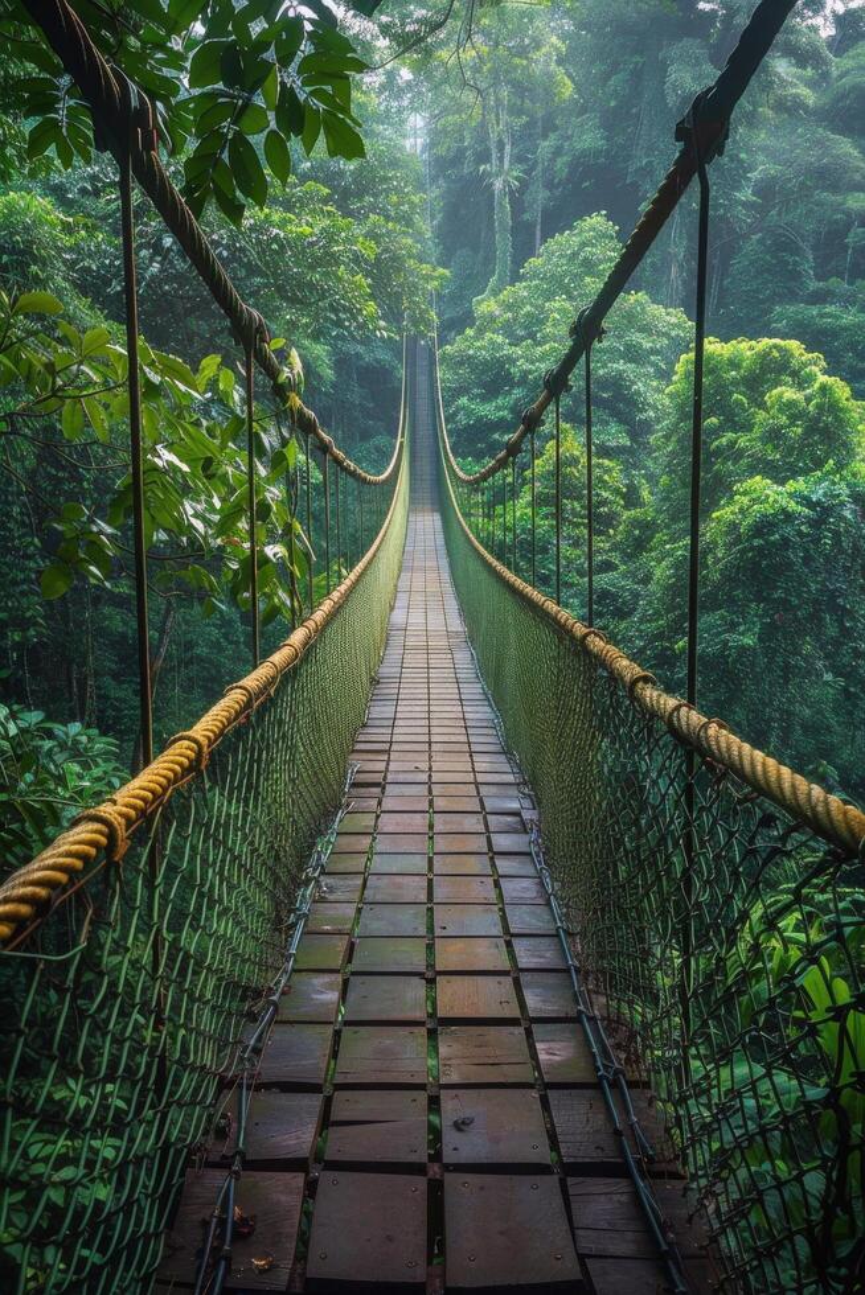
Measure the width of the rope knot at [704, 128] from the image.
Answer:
0.11 m.
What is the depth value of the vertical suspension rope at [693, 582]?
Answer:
1.92 m.
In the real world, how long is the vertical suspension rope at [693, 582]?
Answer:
1.91 m.
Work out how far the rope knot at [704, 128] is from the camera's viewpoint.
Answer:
2.05 m.
